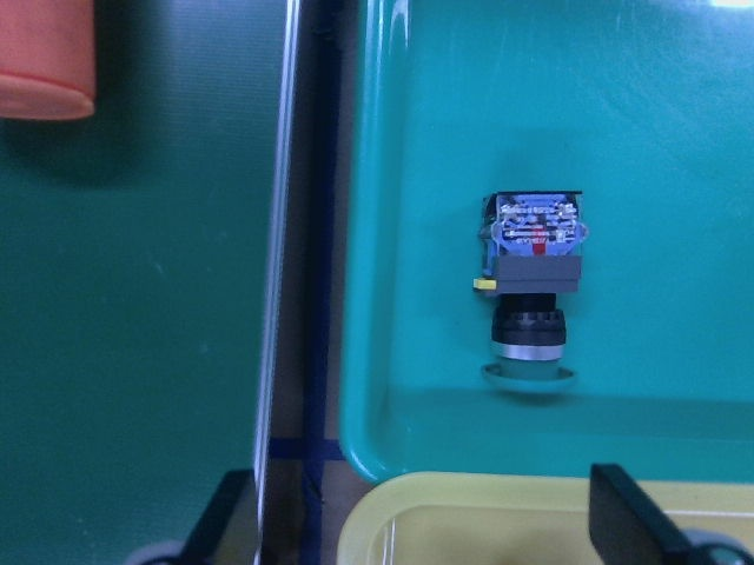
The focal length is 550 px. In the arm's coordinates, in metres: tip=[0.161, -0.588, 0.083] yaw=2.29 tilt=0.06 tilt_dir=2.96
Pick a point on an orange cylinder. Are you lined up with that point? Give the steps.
Orange cylinder: pixel (45, 34)
Where the gripper would land: (397, 397)
Gap right in the image ≈ -0.100 m
Gap up in the image ≈ 0.129 m
Image right, in the arm's axes = (cos(yaw), sin(yaw)) = (cos(2.29), sin(2.29)) = (-0.659, 0.752)
Image up, in the arm's axes = (-sin(yaw), cos(yaw)) = (-0.752, -0.659)
Move = gap right × image right + gap up × image up = -0.100 × (-0.659, 0.752) + 0.129 × (-0.752, -0.659) = (-0.031, -0.160) m
Goal = tip + move = (0.161, -0.588) + (-0.031, -0.160) = (0.130, -0.748) m
Distance to move = √((-0.031)² + (-0.160)²) = 0.163 m
Lined up (within 0.02 m)? 0.163 ≥ 0.02, so no
